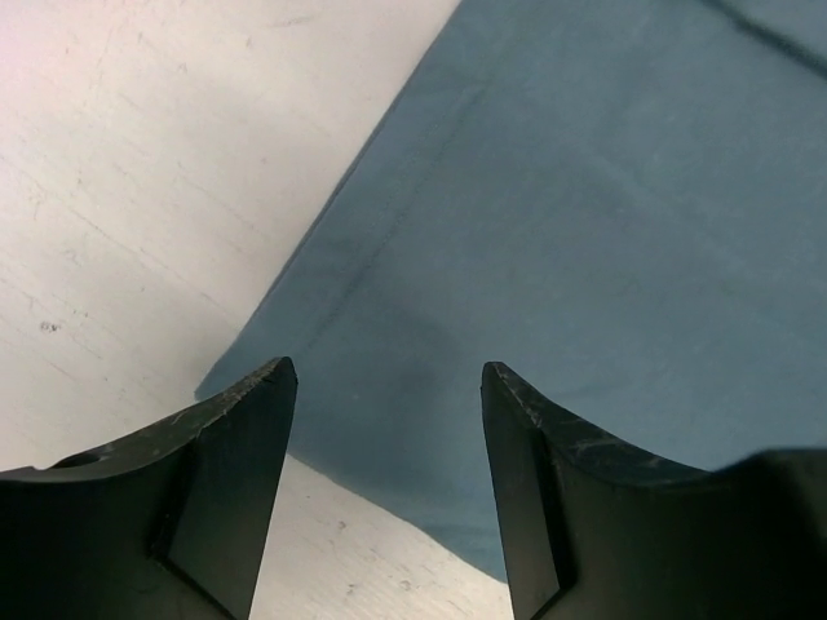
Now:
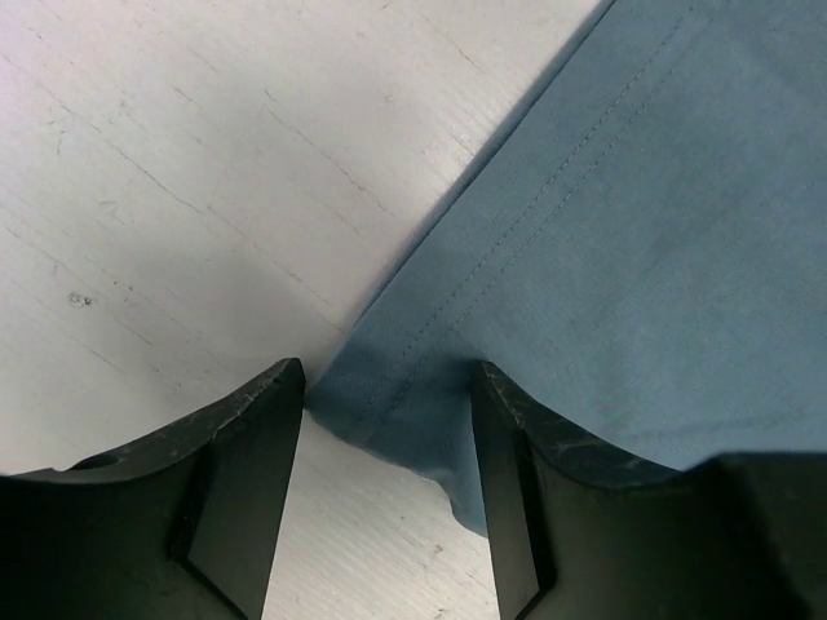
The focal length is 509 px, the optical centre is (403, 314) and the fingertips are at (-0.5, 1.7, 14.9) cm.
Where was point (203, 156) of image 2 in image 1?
[137, 213]
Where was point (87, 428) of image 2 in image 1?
[52, 431]
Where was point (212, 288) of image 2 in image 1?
[146, 311]
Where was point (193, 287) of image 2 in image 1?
[132, 311]
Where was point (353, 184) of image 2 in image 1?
[245, 224]
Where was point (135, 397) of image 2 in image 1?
[90, 403]
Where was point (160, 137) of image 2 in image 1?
[106, 202]
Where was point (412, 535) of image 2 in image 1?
[319, 513]
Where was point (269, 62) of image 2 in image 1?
[181, 144]
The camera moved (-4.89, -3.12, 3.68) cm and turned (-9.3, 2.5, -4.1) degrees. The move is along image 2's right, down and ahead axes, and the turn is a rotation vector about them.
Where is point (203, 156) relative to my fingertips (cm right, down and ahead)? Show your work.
In image 1: (137, 213)
Lens distortion: small
With the camera's turn undone = (137, 213) rotated by (9.3, -2.5, 4.1) degrees = (105, 98)
Parallax in x = 105 − 203 = -98 px
Pixels from centre = 105 − 403 = -298 px
Depth = (focal length × move right − pixels from centre × move ahead) ÷ parallax = (509 × (-4.89) − (-298) × 3.68) ÷ (-98) = (-2489.01 − (-1096.64)) ÷ (-98) = -1392.37 ÷ (-98) = 14.2 cm
Right of the camera = (x − centre x) × depth ÷ focal length = (203 − 403) × 14.2 ÷ 509 = -5.6 cm
Down from the camera = (y − centre y) × depth ÷ focal length = (156 − 314) × 14.2 ÷ 509 = -4.4 cm
From the fingertips = (right, down, depth) − fingertips = (-5.6, -4.4, 14.2) − (-0.5, 1.7, 14.9) = (-5.1, -6.1, -0.7) cm
Between the fingers? no
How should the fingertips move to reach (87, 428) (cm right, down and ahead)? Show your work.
In image 1: (52, 431)
Lens distortion: small
With the camera's turn undone = (52, 431) rotated by (9.3, -2.5, 4.1) degrees = (21, 323)
Parallax in y = 323 − 428 = -105 px
Pixels from centre = 323 − 314 = 9 px
Depth = (focal length × move down − pixels from centre × move ahead) ÷ parallax = (509 × (-3.12) − 9 × 3.68) ÷ (-105) = (-1588.08 − 33.12) ÷ (-105) = -1621.2 ÷ (-105) = 15.4 cm
Right of the camera = (x − centre x) × depth ÷ focal length = (87 − 403) × 15.4 ÷ 509 = -9.6 cm
Down from the camera = (y − centre y) × depth ÷ focal length = (428 − 314) × 15.4 ÷ 509 = 3.4 cm
From the fingertips = (right, down, depth) − fingertips = (-9.6, 3.4, 15.4) − (-0.5, 1.7, 14.9) = (-9.1, 1.7, 0.5) cm
Between the fingers? no
